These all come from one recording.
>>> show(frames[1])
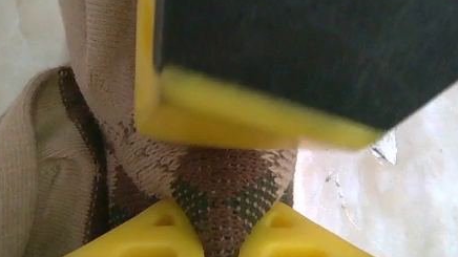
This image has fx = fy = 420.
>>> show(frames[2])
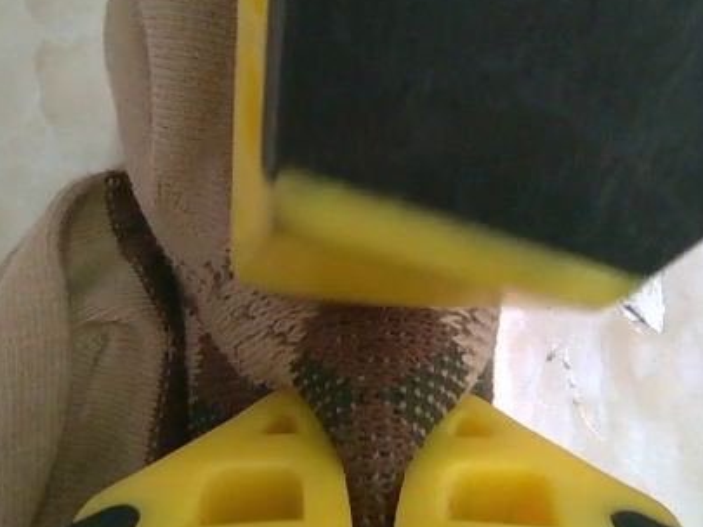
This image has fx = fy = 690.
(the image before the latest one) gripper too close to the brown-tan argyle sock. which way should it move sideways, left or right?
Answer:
right
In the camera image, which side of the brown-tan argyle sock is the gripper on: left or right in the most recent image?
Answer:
right
